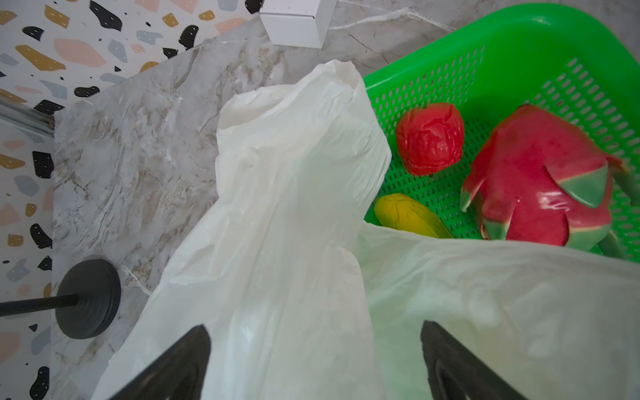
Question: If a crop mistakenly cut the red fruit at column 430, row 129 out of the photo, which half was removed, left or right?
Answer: Right

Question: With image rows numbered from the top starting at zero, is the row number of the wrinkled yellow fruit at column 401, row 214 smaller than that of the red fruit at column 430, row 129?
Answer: No

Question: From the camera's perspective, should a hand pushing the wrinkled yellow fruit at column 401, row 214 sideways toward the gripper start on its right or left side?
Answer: Right

